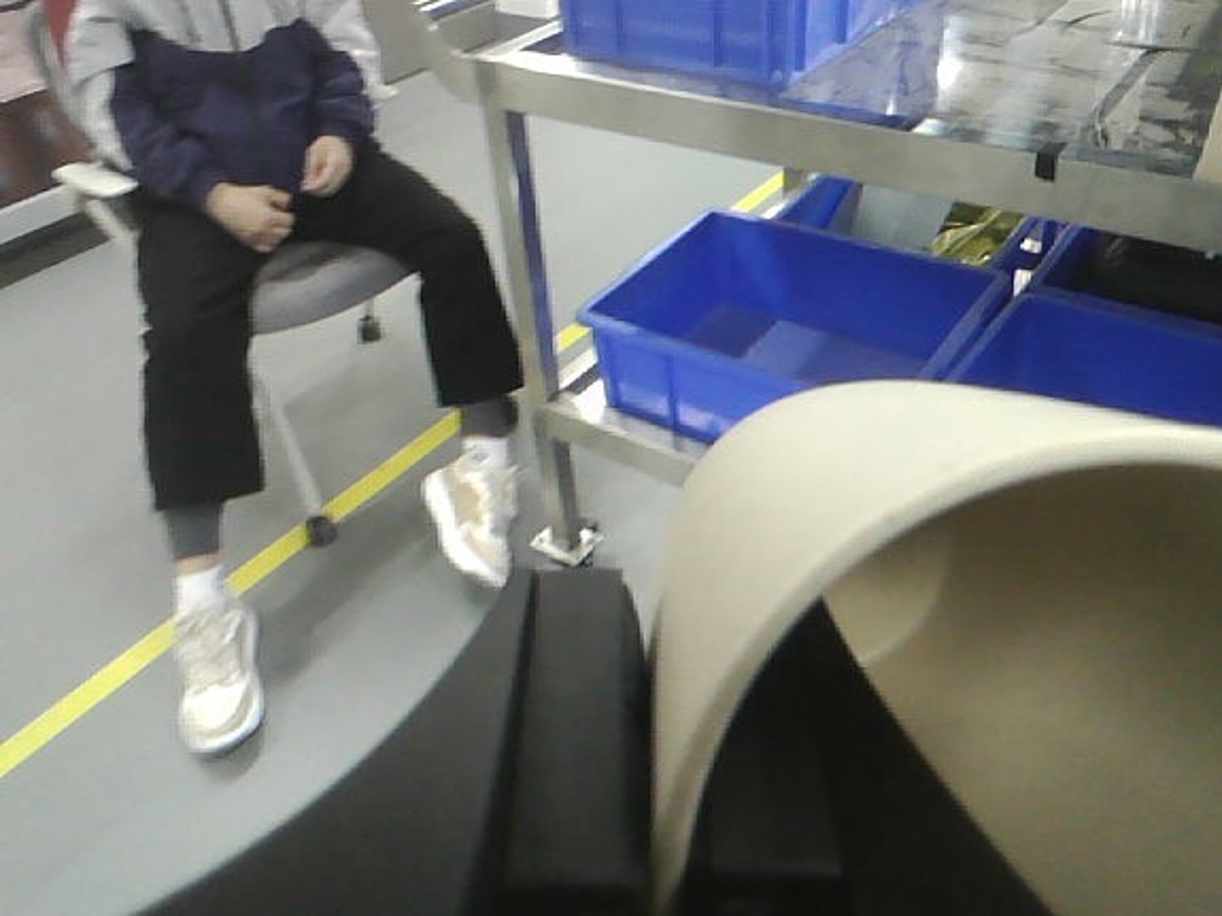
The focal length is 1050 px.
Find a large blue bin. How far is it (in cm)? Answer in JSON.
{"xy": [749, 311], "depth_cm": 163.7}
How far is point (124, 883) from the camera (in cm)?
135.5
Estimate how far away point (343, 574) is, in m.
1.80
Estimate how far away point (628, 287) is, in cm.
142.0
